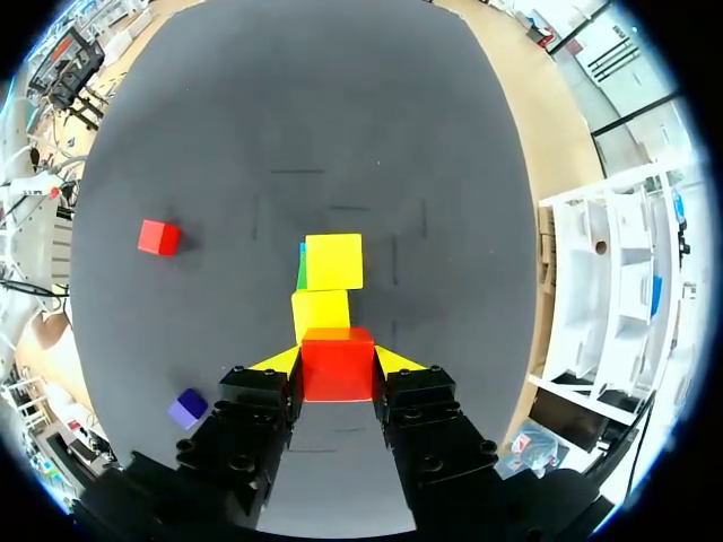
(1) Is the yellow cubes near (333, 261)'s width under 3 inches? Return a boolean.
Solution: true
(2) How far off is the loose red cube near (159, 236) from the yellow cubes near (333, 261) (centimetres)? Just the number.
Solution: 17.0
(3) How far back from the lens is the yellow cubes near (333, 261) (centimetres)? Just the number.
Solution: 12.7
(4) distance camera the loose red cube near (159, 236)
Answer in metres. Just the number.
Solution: 0.168
